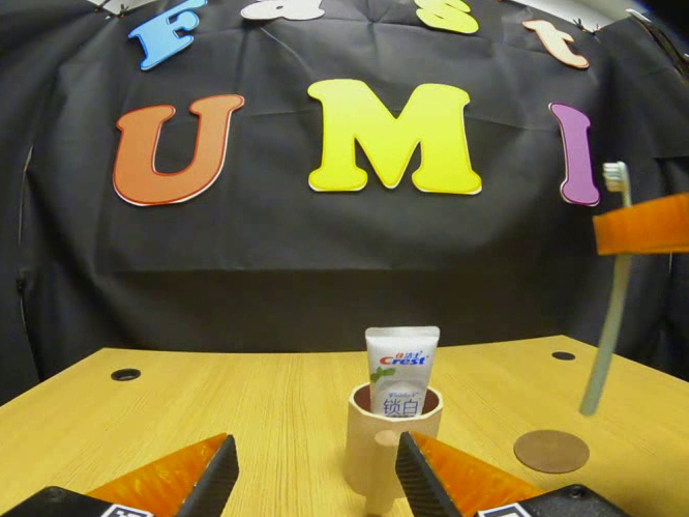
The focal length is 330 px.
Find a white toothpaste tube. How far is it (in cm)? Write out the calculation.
Location: (401, 346)
Edges: (369, 371), (430, 371)
Span in pixels = 430 − 369 = 61 px
Physical span ≈ 3.8 cm
Depth = focal length × physical span / span in pixels = 330 × 3.8 / 61 = 20.6 cm
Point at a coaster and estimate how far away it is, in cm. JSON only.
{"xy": [548, 450], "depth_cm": 25.5}
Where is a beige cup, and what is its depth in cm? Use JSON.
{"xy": [373, 429], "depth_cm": 21.1}
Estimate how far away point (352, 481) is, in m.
0.240
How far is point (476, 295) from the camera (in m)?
0.615
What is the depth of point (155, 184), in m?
0.556
